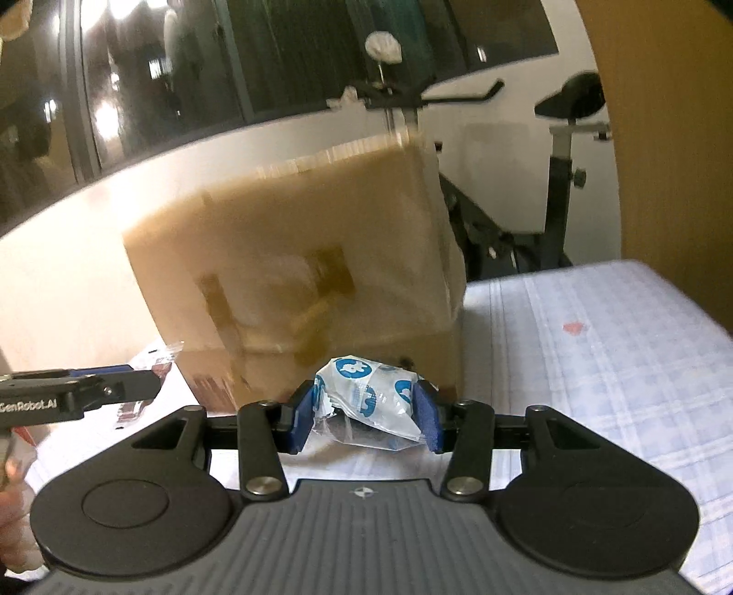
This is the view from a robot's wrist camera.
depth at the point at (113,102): 0.954 meters
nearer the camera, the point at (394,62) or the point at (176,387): the point at (176,387)
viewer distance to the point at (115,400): 0.211 meters
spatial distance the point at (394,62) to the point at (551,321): 1.612 meters
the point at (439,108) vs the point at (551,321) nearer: the point at (551,321)
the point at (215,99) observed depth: 1.185 meters
